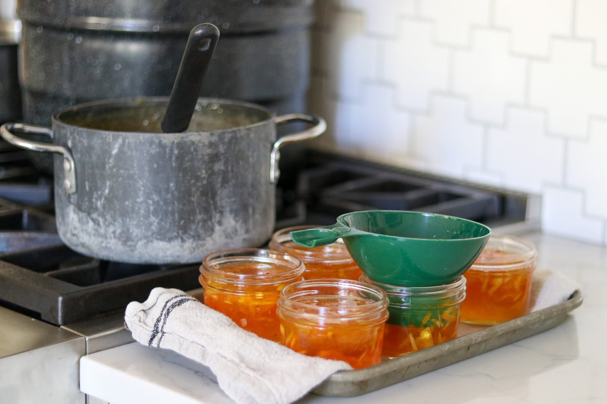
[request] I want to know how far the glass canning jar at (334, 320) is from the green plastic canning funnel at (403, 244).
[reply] around 8.8 cm
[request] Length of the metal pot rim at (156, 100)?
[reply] around 23.3 cm
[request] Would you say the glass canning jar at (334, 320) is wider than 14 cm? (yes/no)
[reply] no
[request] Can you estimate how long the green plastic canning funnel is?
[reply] around 16.1 cm
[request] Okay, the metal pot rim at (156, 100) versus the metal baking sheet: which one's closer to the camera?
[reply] the metal baking sheet
